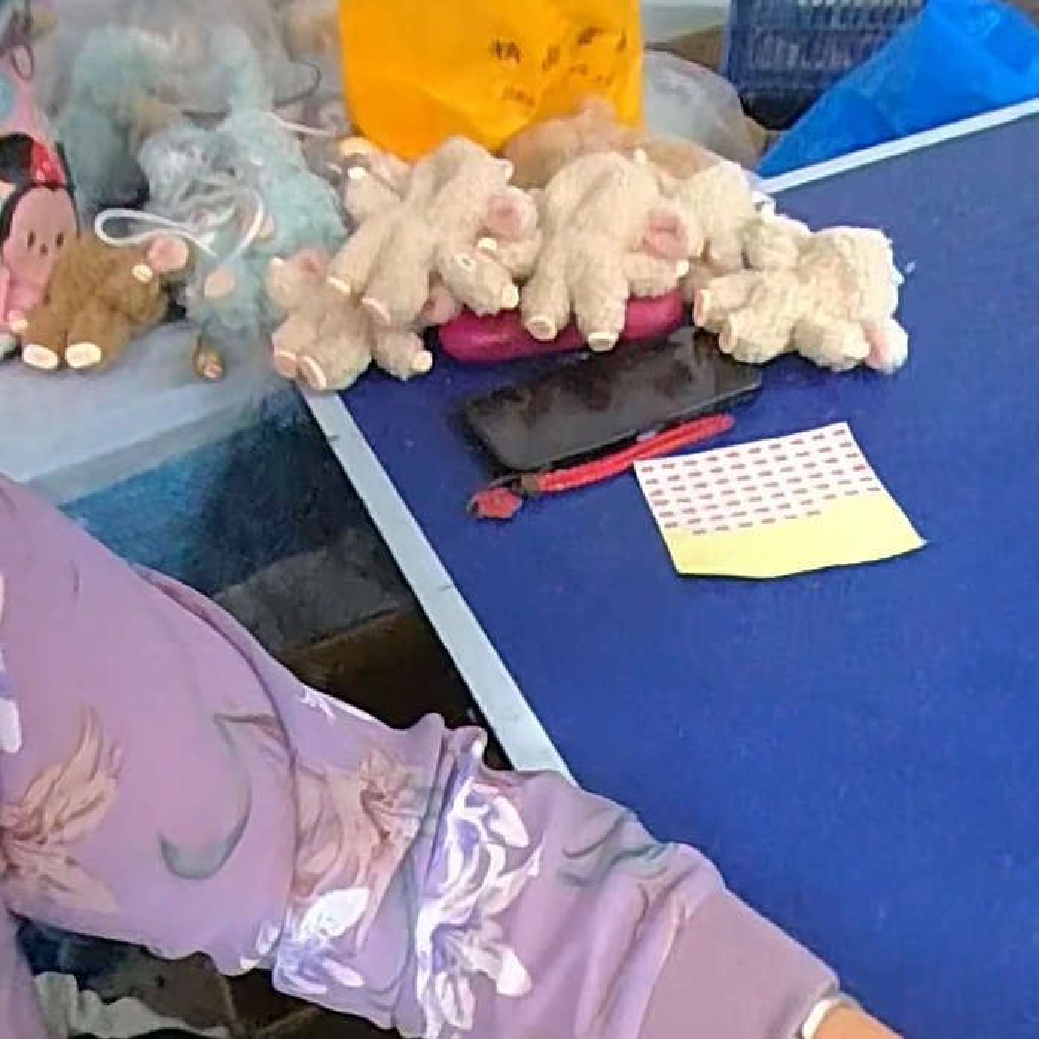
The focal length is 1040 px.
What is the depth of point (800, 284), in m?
0.592
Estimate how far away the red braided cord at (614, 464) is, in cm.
56.3
